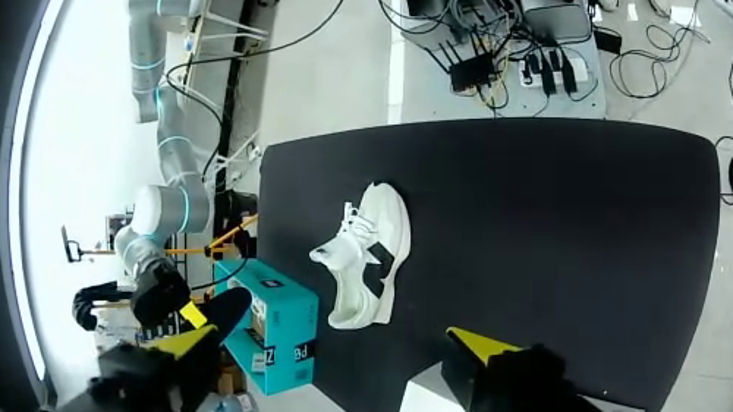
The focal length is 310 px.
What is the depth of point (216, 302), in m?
0.434
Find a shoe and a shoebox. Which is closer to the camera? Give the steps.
Shoe: pixel (371, 245), depth ≈ 55.5 cm
Shoebox: pixel (270, 342), depth ≈ 71.6 cm
Comparison: 55.5 < 71.6
Closer: shoe
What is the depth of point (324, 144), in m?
0.779
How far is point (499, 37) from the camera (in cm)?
90.1
